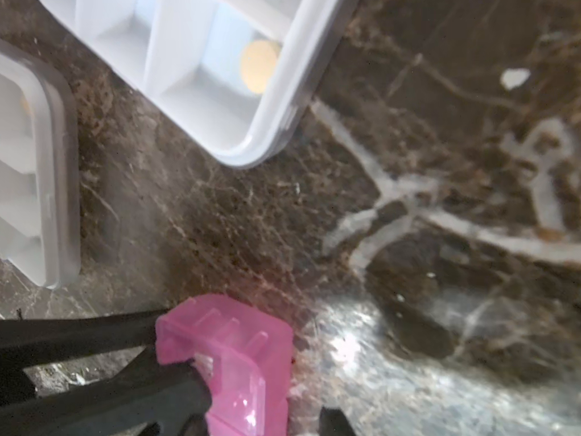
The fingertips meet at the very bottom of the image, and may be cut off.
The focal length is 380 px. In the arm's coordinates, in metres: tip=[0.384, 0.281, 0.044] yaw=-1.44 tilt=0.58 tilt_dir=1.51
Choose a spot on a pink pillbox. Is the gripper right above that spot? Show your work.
Pink pillbox: pixel (239, 377)
Going straight down, the gripper lands at: (320, 358)
Offset right in the picture ≈ -0.015 m
Offset up in the picture ≈ 0.002 m
Picture right, in the arm's axes = (cos(yaw), sin(yaw)) = (cos(-1.44), sin(-1.44)) = (0.130, -0.991)
Picture up, in the arm's axes = (-sin(yaw), cos(yaw)) = (0.991, 0.130)
Move = offset right × picture right + offset up × picture up = -0.015 × (0.130, -0.991) + 0.002 × (0.991, 0.130) = (0.000, 0.015) m
New position = tip + move = (0.384, 0.281) + (0.000, 0.015) = (0.384, 0.296) m
Distance to move = √(0.000² + 0.015²) = 0.015 m
Lined up (within 0.02 m)? 0.015 < 0.02, so yes
